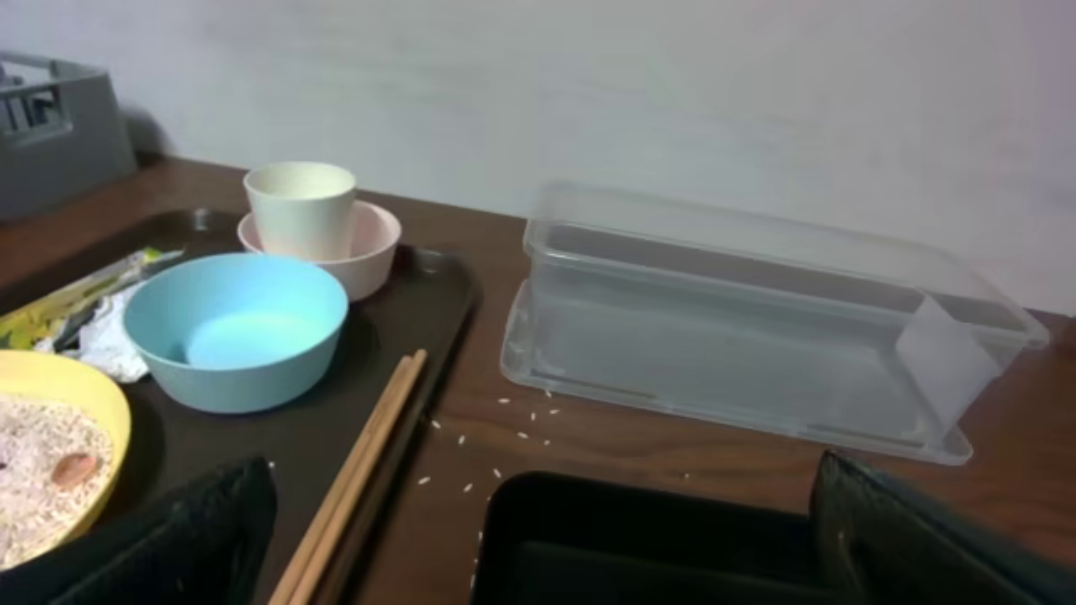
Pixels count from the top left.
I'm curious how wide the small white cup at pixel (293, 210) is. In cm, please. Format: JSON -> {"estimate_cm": 6.4}
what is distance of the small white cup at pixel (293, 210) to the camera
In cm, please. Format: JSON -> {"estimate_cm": 36.7}
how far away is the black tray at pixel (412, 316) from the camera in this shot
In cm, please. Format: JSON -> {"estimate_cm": 41.9}
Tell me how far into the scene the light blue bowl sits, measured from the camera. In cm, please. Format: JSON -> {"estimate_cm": 35.9}
